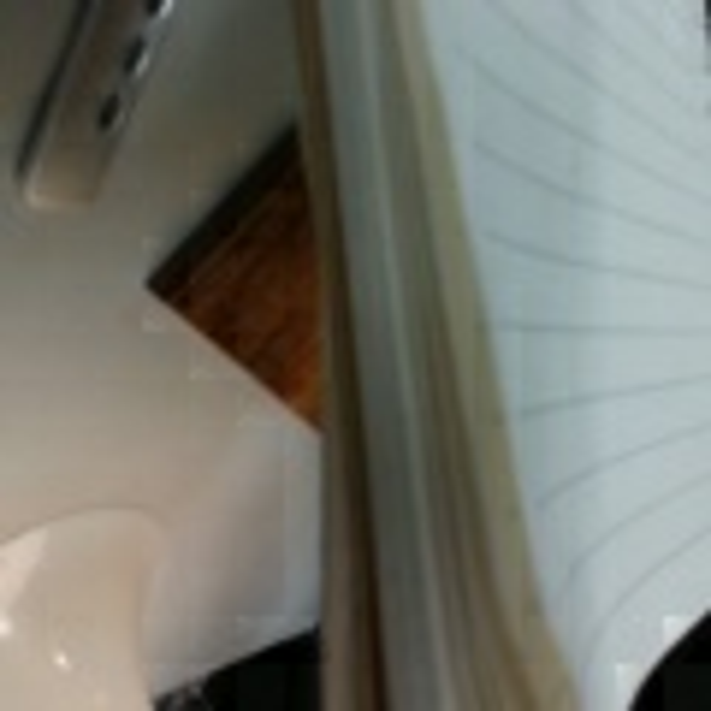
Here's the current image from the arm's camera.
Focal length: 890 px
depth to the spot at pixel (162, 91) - 242 millimetres
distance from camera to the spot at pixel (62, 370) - 281 millimetres
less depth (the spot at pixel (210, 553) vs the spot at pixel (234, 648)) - the spot at pixel (210, 553)
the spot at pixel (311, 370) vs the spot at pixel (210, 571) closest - the spot at pixel (311, 370)
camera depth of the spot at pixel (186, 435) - 351 millimetres
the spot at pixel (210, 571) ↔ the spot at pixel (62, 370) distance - 183 millimetres
